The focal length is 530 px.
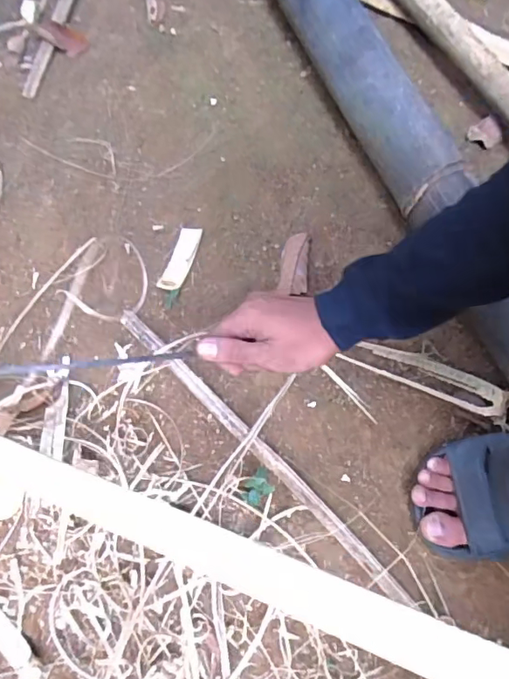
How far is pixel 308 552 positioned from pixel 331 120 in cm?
58.5

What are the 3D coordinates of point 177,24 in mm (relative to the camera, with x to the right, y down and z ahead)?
(-119, -486, 835)

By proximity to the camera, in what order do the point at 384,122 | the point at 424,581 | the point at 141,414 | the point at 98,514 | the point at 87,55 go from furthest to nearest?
the point at 87,55, the point at 384,122, the point at 141,414, the point at 424,581, the point at 98,514

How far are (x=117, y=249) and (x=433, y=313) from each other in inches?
16.09

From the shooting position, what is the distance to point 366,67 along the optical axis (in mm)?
674

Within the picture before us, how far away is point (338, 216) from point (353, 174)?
0.07m

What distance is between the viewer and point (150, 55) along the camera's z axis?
810 mm

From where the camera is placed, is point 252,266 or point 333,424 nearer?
point 333,424

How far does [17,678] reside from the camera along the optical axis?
470 mm

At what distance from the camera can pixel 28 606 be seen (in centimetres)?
49.9

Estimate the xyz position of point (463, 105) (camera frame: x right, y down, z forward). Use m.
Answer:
(0.309, -0.346, 0.806)

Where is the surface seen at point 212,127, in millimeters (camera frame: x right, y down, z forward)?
(-60, -296, 755)

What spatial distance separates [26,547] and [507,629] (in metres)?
0.49

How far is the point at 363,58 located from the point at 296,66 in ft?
0.59

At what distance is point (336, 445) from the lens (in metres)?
0.57

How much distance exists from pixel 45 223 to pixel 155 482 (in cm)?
36.3

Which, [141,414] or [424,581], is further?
[141,414]

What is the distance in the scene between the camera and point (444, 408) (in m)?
0.60

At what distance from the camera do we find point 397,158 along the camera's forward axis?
654 millimetres

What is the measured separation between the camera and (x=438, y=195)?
2.063 ft

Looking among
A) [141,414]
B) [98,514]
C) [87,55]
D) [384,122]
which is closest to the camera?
[98,514]

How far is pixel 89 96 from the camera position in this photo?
2.562 feet

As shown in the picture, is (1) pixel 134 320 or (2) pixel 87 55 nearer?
(1) pixel 134 320
